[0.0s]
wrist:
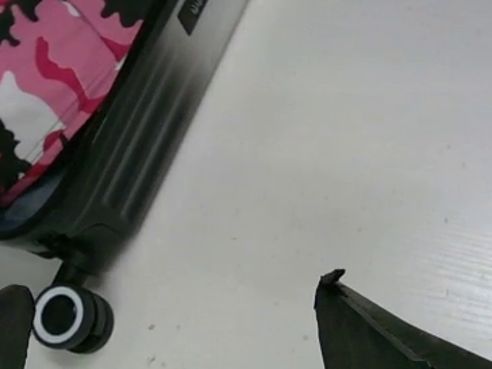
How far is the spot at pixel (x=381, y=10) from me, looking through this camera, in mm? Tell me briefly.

Depth: 491 millimeters.

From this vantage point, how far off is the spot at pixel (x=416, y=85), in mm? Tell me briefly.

About 447 millimeters from the camera.

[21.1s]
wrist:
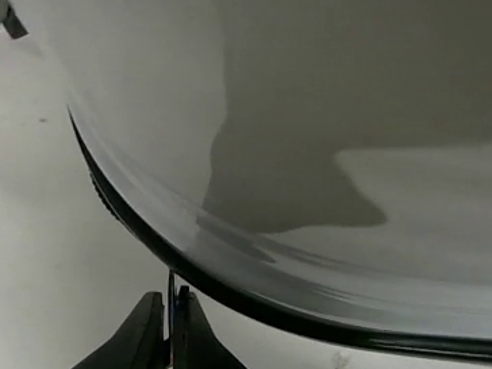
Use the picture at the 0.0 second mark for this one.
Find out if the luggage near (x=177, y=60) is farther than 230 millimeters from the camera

Yes.

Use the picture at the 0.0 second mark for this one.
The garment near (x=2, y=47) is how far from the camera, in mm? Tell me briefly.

It's 466 millimeters away.

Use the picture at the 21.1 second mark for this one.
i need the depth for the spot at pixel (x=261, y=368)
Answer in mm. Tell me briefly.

214 millimeters or so.

